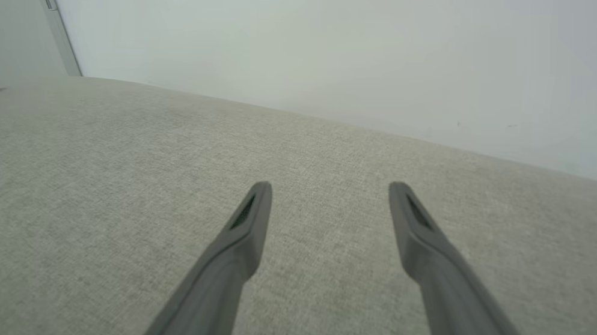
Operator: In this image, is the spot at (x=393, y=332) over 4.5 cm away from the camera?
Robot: yes
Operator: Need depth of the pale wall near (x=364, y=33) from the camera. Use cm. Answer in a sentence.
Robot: Seen from the camera, the pale wall near (x=364, y=33) lies at a depth of 45 cm.
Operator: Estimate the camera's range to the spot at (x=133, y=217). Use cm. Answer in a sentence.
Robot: The spot at (x=133, y=217) has a depth from the camera of 18 cm.
